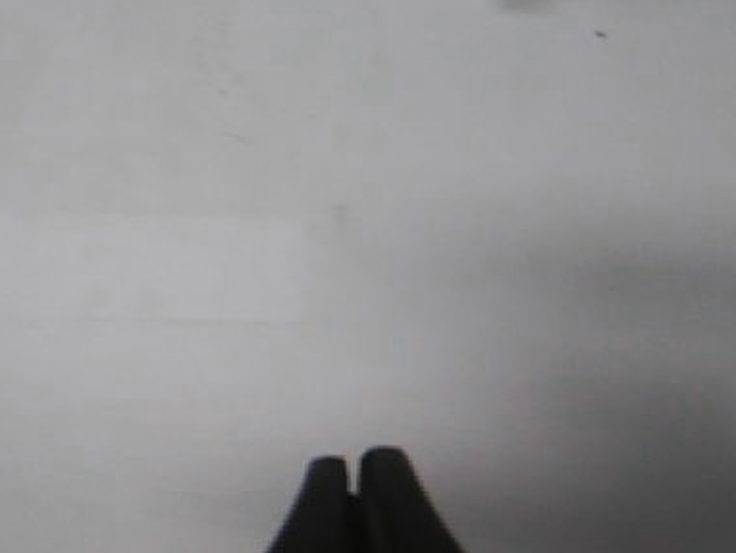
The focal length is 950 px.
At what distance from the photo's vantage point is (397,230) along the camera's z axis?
0.276 meters

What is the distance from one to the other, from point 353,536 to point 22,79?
221 millimetres

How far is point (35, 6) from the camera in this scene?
274 millimetres

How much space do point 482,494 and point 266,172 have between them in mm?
113

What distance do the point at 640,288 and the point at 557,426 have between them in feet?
0.154

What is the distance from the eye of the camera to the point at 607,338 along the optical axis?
0.908 ft

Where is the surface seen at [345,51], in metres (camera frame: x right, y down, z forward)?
(-0.006, -0.066, 0.276)

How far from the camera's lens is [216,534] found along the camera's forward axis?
0.905 ft

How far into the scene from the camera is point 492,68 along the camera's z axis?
0.276m

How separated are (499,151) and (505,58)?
0.027 metres

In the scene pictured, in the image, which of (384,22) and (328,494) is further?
(384,22)

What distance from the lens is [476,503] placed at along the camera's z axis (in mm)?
277

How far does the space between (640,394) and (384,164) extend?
0.100m

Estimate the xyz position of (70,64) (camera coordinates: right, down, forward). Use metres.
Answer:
(-0.086, -0.061, 0.274)

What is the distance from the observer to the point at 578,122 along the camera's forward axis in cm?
27.7

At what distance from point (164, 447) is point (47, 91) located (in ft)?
0.356

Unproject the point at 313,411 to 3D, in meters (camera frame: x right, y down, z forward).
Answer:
(-0.016, 0.039, 0.276)

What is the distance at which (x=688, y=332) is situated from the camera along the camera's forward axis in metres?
0.277

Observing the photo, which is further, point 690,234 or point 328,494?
point 690,234

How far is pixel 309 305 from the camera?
0.906 ft
